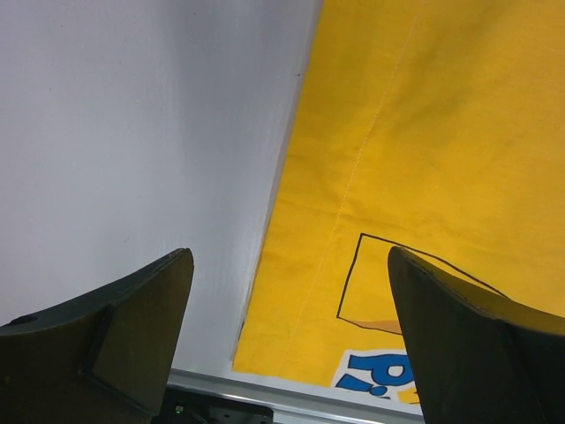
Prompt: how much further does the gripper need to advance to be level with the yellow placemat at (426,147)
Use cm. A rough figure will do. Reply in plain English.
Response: The gripper's remaining advance to be level with the yellow placemat at (426,147) is 7 cm.

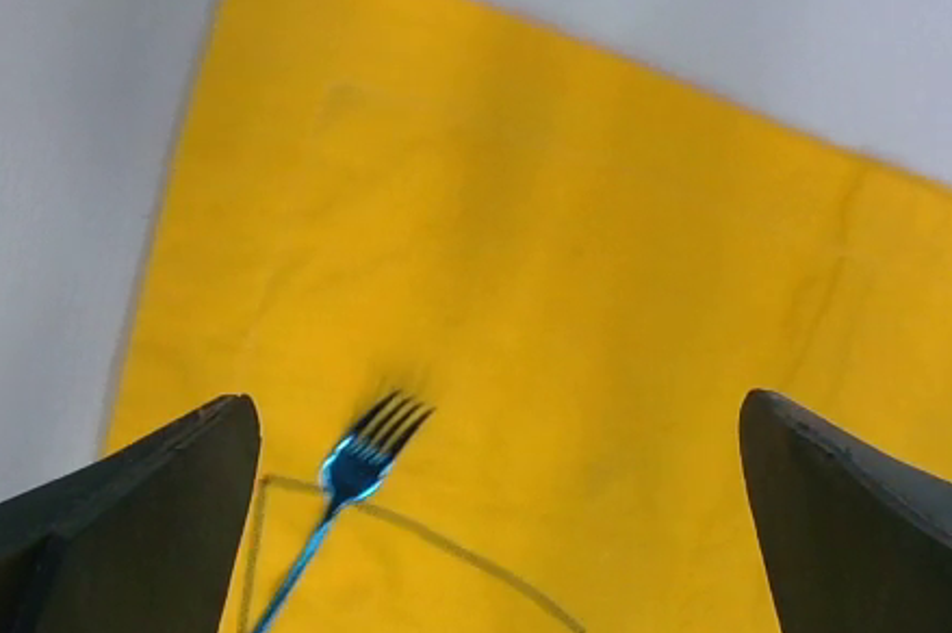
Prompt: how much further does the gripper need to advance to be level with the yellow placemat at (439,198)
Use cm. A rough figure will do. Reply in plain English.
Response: The gripper's remaining advance to be level with the yellow placemat at (439,198) is 16 cm.

